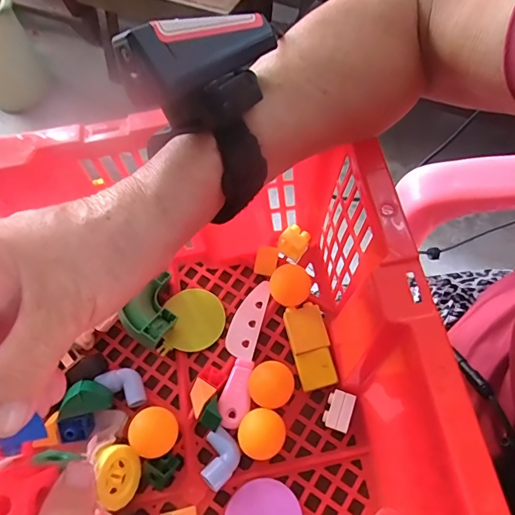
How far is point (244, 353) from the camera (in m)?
0.376
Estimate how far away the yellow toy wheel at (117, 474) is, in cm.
32.9
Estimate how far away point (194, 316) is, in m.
0.399
